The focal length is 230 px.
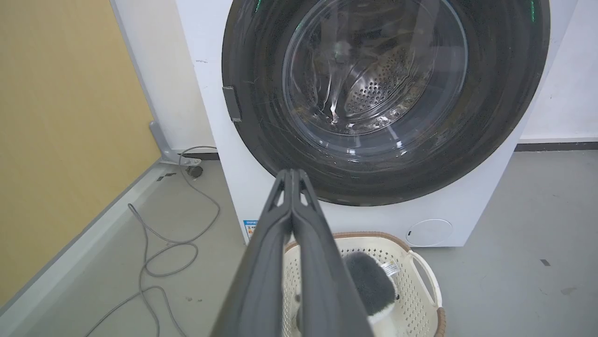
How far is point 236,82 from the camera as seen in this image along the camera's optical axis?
1.269ft

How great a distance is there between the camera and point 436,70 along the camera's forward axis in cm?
40.5

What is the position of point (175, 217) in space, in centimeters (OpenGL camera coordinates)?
(-47.1, -21.5, -87.7)

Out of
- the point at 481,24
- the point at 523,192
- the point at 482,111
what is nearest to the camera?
the point at 481,24

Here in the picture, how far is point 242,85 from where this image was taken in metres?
0.390

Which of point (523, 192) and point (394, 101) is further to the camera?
point (523, 192)

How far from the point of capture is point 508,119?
367 mm

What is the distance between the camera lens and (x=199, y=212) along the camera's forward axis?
2.903ft

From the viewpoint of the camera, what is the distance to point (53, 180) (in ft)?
2.169

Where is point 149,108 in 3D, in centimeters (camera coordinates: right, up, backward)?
(-67.4, 24.7, -102.6)

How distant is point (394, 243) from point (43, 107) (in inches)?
40.73

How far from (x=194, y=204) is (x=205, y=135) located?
14.15 inches

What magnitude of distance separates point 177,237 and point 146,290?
0.619 feet

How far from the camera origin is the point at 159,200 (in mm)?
975

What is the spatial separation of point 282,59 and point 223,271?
23.74 inches

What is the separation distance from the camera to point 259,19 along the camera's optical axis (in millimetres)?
335

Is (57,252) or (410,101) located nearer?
(410,101)
